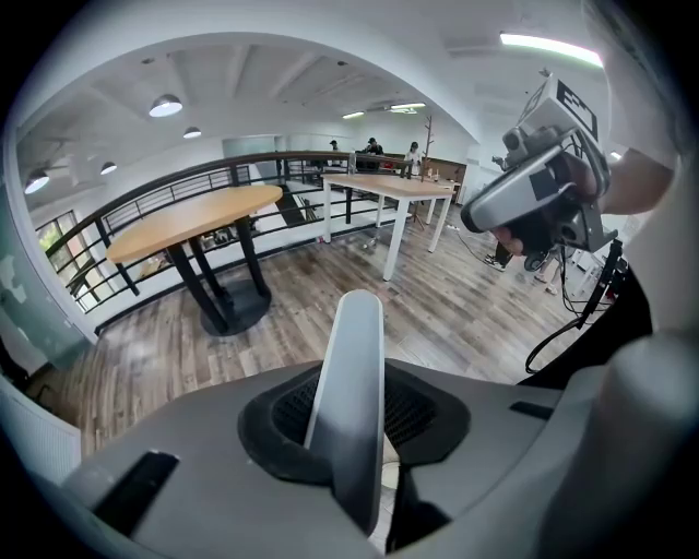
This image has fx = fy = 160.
(1) Does the camera see point x=252, y=144 at a greater distance than point x=306, y=154? (yes/no)
Solution: Yes
(2) Length of the straight line joining point x=226, y=259 and point x=487, y=284 (meters)?
Solution: Approx. 2.74 meters
(3) How far is point x=475, y=265 from where the picture was taken (meters)?
Solution: Approx. 1.75 meters
(4) Is point x=405, y=242 more in the foreground than point x=226, y=259? (yes/no)
Solution: No
(5) Next, the distance between point x=405, y=242 and point x=306, y=154. (in meters)
Solution: Approx. 1.56 meters
(6) What's the camera depth reading for point x=220, y=257 (meters)?
Solution: Approx. 1.46 meters
